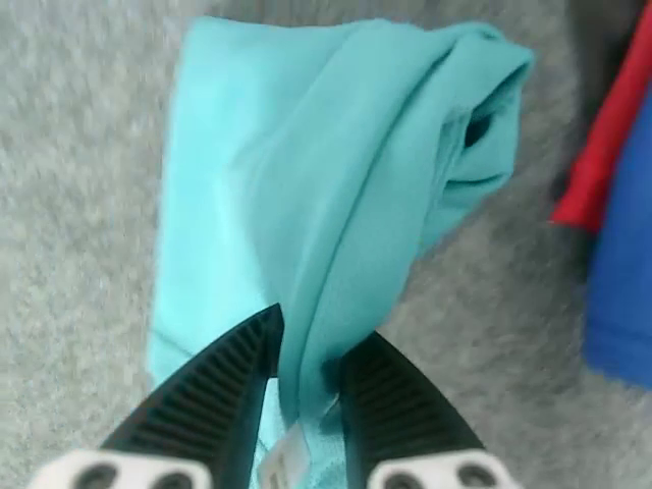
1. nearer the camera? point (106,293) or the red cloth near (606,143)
the red cloth near (606,143)
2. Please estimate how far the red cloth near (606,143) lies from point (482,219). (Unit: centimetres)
around 5.4 centimetres
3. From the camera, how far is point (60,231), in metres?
around 0.223 metres
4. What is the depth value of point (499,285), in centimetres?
around 20.4 centimetres
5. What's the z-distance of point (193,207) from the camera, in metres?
around 0.192 metres
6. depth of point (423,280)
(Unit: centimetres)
around 20.7 centimetres
